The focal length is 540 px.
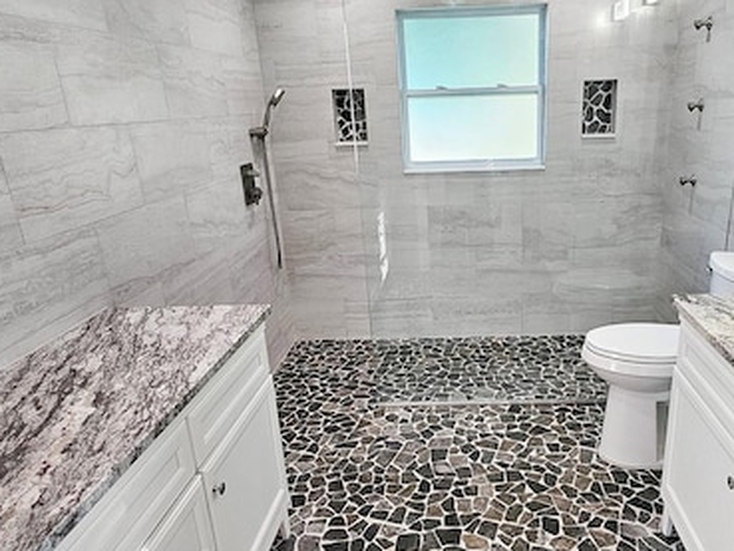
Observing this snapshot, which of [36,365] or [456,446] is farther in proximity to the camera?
[456,446]

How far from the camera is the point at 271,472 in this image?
185cm

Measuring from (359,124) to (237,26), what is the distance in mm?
780

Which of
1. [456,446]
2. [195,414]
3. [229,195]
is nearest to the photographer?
[195,414]

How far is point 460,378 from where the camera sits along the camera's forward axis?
2.93 meters

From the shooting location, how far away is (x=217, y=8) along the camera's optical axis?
108 inches

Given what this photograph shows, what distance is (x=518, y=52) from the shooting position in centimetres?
297

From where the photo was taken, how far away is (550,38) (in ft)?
9.45

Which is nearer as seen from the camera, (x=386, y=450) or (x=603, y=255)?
(x=386, y=450)

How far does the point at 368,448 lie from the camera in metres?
2.45

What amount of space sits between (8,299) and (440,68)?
93.5 inches

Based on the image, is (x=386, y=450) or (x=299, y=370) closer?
(x=386, y=450)

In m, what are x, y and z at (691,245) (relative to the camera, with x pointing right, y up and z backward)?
(1.76, 0.16, -2.66)

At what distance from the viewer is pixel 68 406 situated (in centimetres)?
134

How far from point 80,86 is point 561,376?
8.16 feet

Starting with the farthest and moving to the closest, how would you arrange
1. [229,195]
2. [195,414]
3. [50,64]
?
[229,195], [50,64], [195,414]

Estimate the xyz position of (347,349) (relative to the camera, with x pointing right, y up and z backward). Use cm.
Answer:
(-9, -47, -348)

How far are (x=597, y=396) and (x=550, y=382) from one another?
269mm

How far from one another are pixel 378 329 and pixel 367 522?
5.30ft

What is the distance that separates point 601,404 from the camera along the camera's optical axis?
2548 millimetres

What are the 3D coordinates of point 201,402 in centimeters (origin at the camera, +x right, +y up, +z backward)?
(-39, -32, -142)

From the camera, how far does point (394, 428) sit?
2575 millimetres

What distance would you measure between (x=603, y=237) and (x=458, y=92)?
4.07 ft
